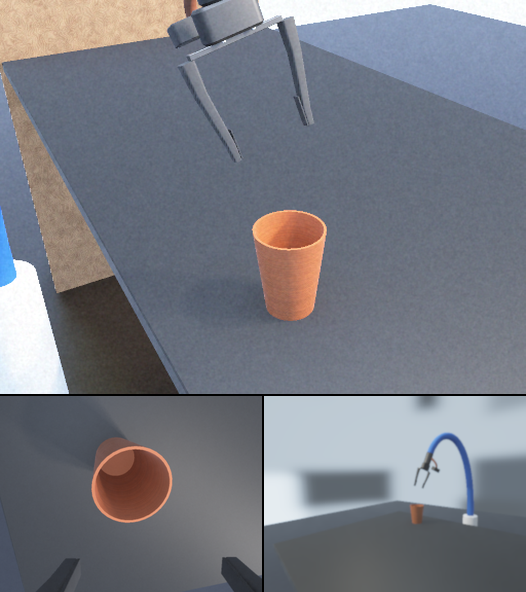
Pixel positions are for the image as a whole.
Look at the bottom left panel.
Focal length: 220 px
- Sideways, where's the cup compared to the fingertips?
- 16mm left
